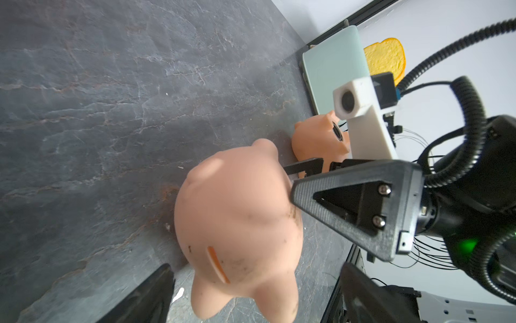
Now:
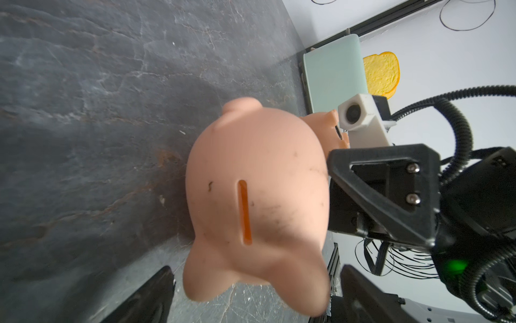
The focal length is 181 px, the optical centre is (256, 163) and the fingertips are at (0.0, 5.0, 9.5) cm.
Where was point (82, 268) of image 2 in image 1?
[113, 286]
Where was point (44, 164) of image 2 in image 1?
[80, 218]
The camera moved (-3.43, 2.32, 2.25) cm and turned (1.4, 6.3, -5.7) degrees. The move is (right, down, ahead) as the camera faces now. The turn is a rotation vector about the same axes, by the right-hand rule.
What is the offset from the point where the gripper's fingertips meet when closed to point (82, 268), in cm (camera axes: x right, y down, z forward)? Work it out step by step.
In image 1: (113, 286)
Lens distortion: small
Without the rotation = (113, 286) rotated by (-1.4, -6.3, 5.7) degrees = (61, 288)
Parallax in x = 61 - 82 = -21 px
Pixels from centre = 61 - 256 = -195 px
Depth = (focal length * move right - pixels from centre * move ahead) / parallax = (181 * (-3.43) - (-195) * 2.25) / (-21) = (-620.83 - (-438.75)) / (-21) = -182.08 / (-21) = 8.7 cm
Right of the camera ≈ -8.4 cm
Down from the camera ≈ 4.7 cm
Offset = (right, down, depth) - fingertips = (-8.4, 4.7, 8.7) - (0.0, 5.0, 9.5) = (-8.4, -0.3, -0.8) cm
Between the fingers? no
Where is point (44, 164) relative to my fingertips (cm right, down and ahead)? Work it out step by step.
In image 1: (80, 218)
Lens distortion: small, but non-square pixels can throw off triangulation
Depth ≈ 8.0 cm
Right of the camera = (x - centre x) * depth / focal length = (44 - 256) * 8.0 / 181 = -9.4 cm
Down from the camera = (y - centre y) * depth / focal length = (164 - 163) * 8.0 / 181 = 0.0 cm
Offset = (right, down, depth) - fingertips = (-9.4, 0.0, 8.0) - (0.0, 5.0, 9.5) = (-9.4, -5.0, -1.5) cm
Between the fingers? no
